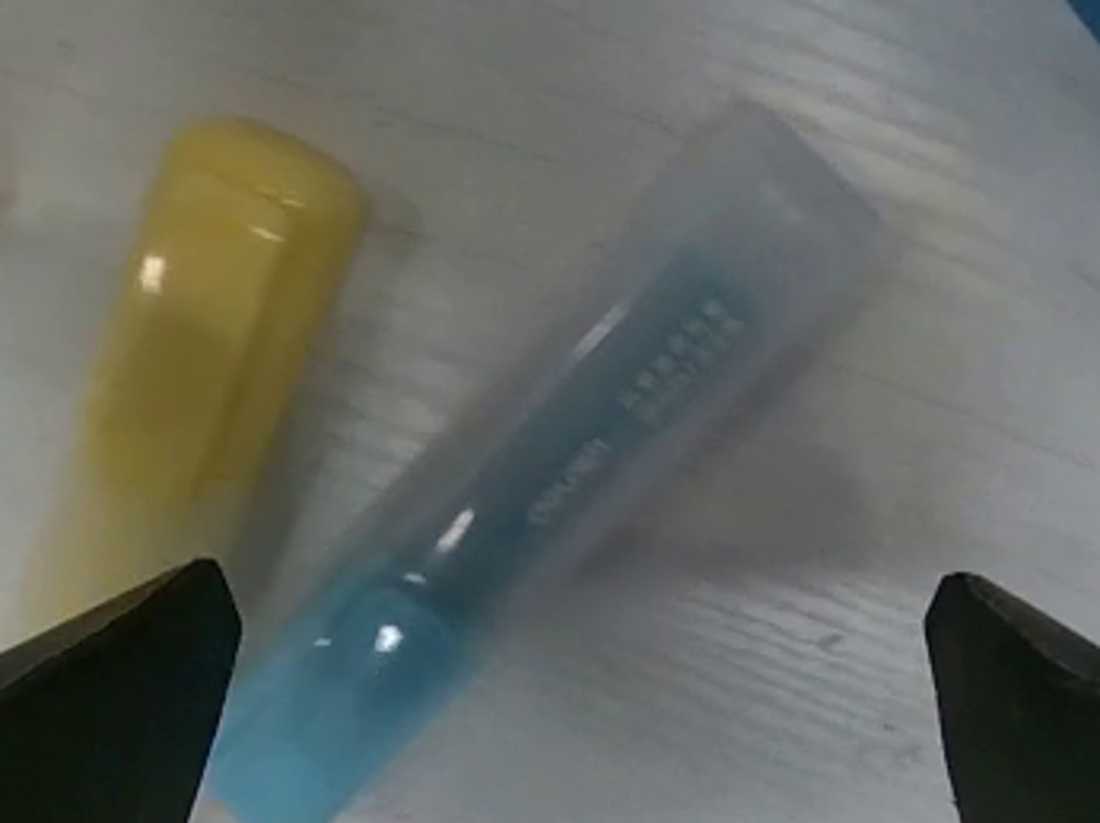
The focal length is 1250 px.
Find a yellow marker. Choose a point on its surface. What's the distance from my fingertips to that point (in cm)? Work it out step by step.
Where the fingertips would meet: pixel (577, 602), depth ≈ 14.9 cm
Yellow marker: pixel (252, 220), depth ≈ 14.2 cm
Forward = object depth − fingertip depth = 14.2 − 14.9 = -0.7 cm
Right of the fingertips ≈ -3.7 cm
Down from the fingertips ≈ -4.4 cm
Total distance = √(forward² + right² + down²) = √((-0.7)² + (-3.7)² + (-4.4)²) = 5.8 cm
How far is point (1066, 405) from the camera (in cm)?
16.5
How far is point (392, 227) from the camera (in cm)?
15.7
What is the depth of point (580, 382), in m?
0.162
